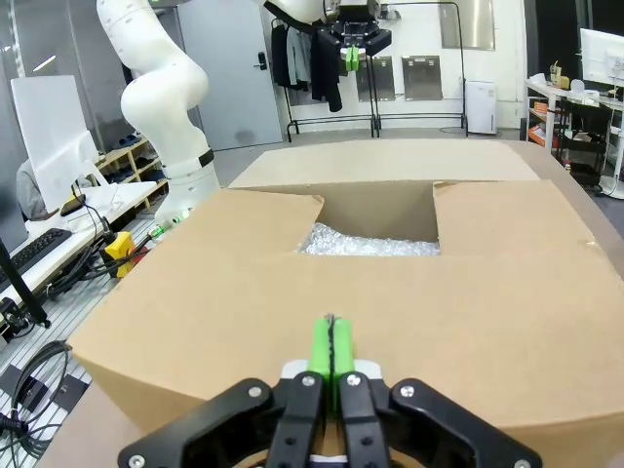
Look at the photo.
Which is nearer to us in this shot, pixel (x=322, y=291) or pixel (x=244, y=39)? Tell me briefly.
Answer: Pixel (x=322, y=291) sits closer.
Quick one: pixel (x=480, y=109) or pixel (x=571, y=296), which is farther out from the camera? Tell me briefly.
Answer: That's pixel (x=480, y=109).
distance camera pixel (x=227, y=41)
[m] Tell me briefly.
Answer: Roughly 3.41 metres from the viewpoint.
